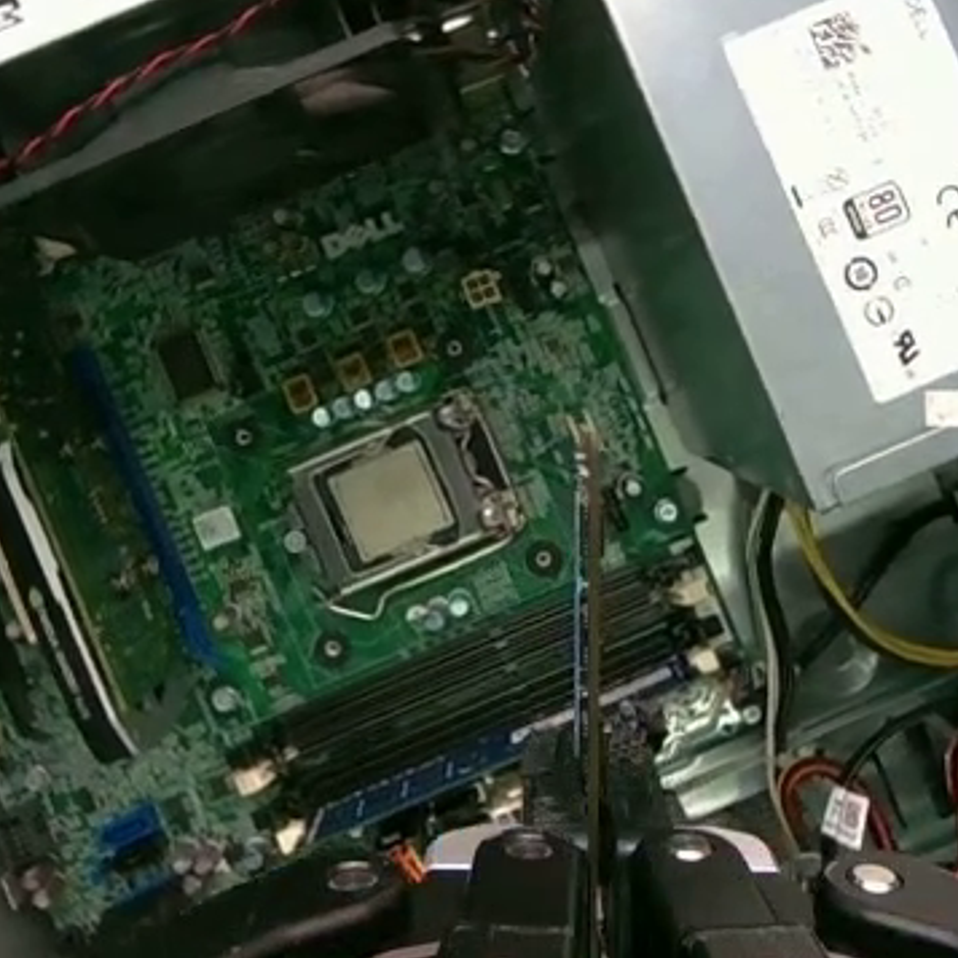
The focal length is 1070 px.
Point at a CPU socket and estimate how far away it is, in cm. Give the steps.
Location: (411, 500)
Opposite edges: (311, 553), (501, 464)
Apparent size = sqrt((501 - 311)^2 + (553 - 464)^2) = 210 px
Actual size: about 6.8 cm
Depth = focal length * actual size / apparent size = 1070 * 6.8 / 210 = 34.6 cm
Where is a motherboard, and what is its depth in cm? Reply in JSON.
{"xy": [229, 495], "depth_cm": 34.8}
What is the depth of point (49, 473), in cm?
28.7
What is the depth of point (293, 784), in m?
0.339
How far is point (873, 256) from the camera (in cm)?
21.0
